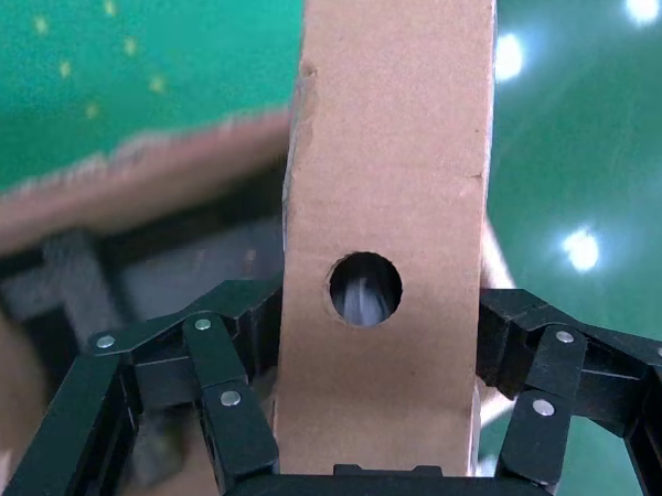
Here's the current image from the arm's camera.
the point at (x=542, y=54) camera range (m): 0.649
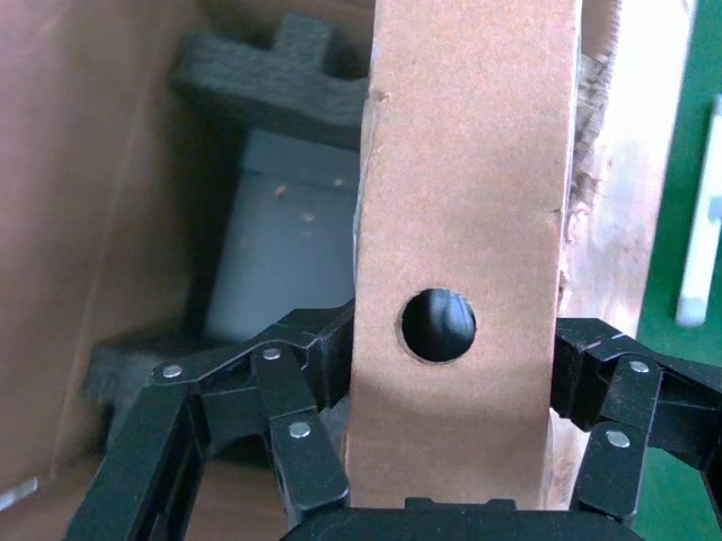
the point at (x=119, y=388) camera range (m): 0.407
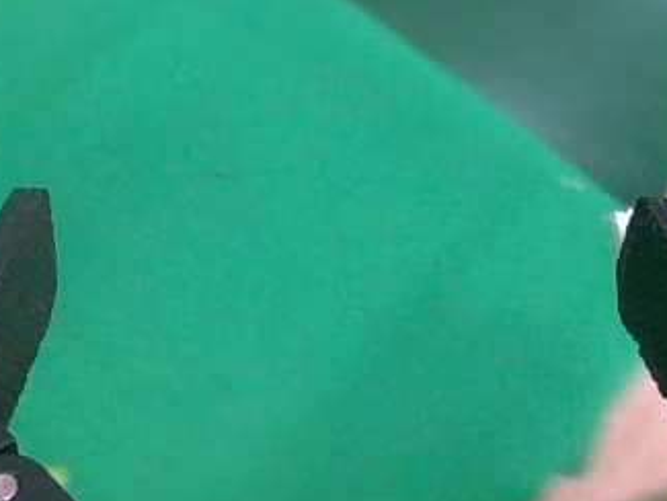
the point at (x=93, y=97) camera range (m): 0.541
